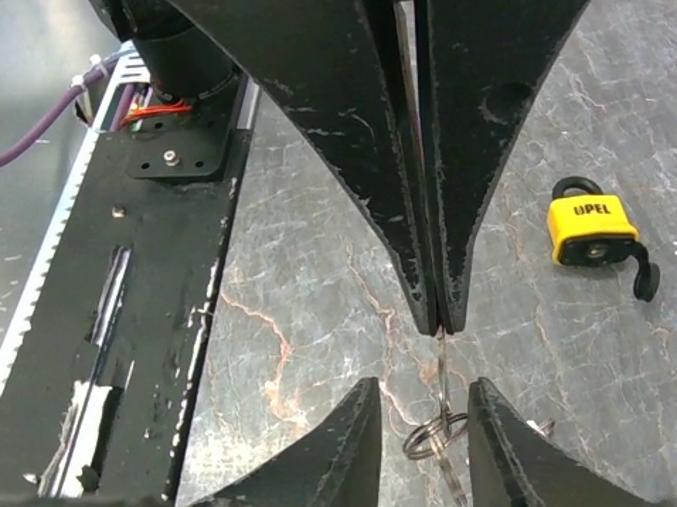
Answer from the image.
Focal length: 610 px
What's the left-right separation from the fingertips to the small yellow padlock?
right by 9.7 cm
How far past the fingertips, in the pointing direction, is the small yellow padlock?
18.5 cm
